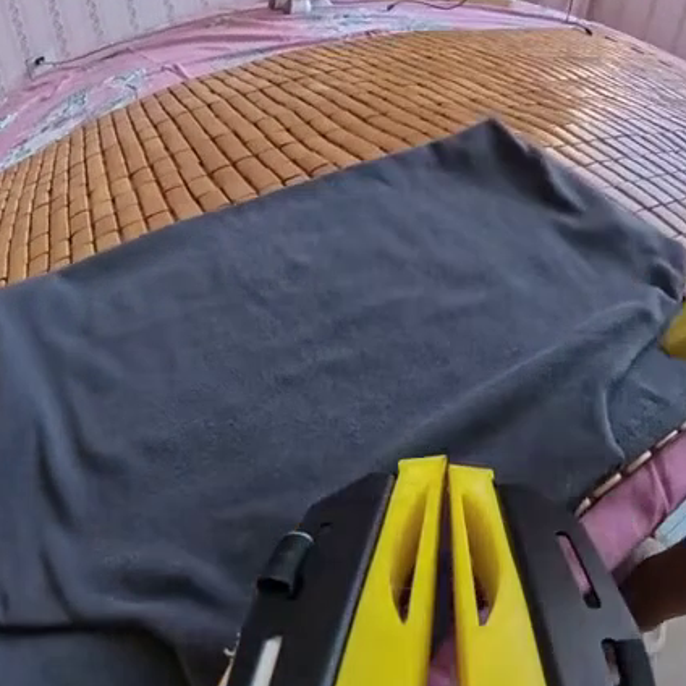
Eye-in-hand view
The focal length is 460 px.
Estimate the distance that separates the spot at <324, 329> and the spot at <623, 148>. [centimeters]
44.2 cm
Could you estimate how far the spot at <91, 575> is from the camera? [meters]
0.207 m
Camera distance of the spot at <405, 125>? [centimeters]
51.3 cm
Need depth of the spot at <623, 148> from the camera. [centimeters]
46.6 cm
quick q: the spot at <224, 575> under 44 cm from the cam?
Yes
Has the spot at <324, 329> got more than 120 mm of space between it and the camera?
Yes
